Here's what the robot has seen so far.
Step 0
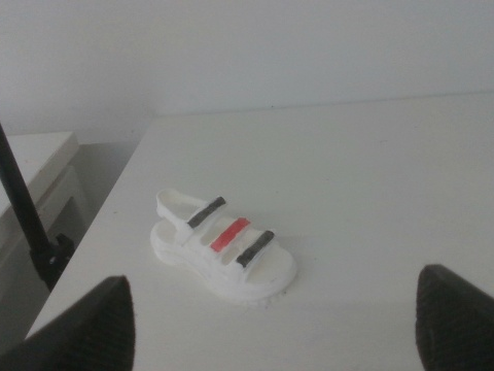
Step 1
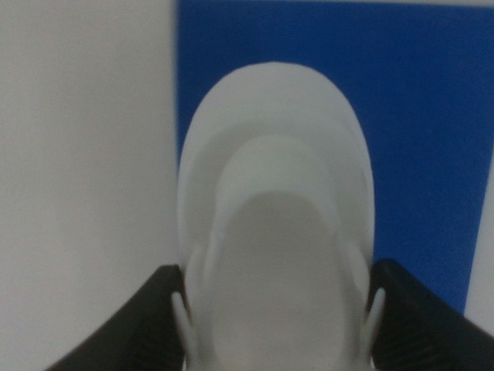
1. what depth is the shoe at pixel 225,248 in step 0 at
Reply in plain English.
Around 34.1 centimeters.
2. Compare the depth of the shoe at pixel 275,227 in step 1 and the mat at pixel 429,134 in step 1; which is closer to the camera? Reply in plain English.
Pretty sure it's the shoe.
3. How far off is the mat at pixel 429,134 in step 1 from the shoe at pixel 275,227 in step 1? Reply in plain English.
That's roughly 7.3 centimeters.
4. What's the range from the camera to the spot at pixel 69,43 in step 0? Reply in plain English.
That's 62.4 centimeters.
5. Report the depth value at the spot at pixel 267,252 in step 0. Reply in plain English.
Around 35.9 centimeters.
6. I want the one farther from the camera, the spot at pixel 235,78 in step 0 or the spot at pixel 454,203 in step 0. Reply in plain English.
the spot at pixel 235,78 in step 0
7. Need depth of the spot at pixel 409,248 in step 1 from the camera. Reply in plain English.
Its depth is about 17.6 centimeters.
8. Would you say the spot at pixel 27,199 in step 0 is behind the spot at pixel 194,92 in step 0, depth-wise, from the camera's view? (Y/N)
N.
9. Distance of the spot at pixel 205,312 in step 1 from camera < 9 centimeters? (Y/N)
N.
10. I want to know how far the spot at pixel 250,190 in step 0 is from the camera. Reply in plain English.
Around 47.2 centimeters.
